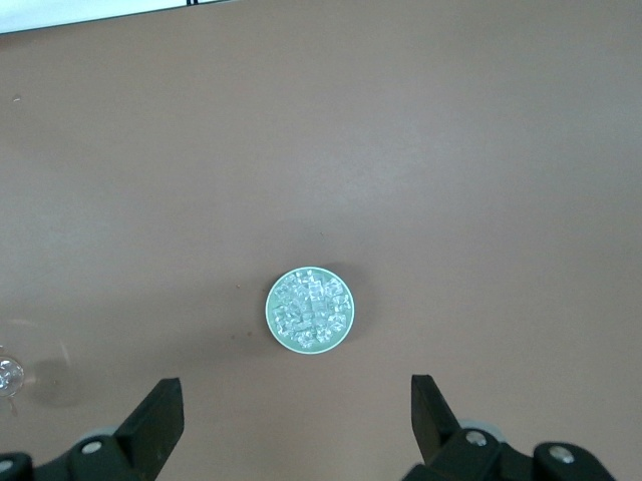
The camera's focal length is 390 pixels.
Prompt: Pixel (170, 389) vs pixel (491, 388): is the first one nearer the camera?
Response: Yes

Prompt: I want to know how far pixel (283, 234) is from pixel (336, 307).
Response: 5.7 in

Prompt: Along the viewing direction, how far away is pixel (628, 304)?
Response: 25.4 in

